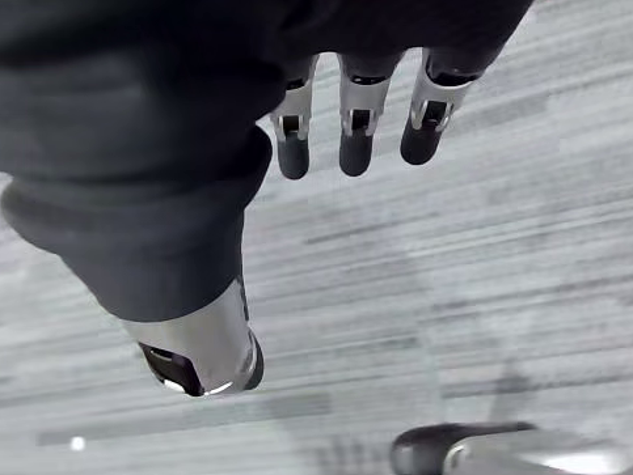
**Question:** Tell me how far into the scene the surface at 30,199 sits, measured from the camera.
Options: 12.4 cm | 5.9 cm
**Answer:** 5.9 cm

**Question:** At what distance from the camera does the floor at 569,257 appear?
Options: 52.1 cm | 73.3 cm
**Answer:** 52.1 cm

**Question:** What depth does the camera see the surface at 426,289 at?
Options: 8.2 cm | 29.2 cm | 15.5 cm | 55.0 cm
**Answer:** 55.0 cm

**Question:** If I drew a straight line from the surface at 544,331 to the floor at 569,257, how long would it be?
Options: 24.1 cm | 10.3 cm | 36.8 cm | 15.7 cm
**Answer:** 10.3 cm

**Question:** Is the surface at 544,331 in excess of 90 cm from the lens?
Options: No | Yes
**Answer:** No

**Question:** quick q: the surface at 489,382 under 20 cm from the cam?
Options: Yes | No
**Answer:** No

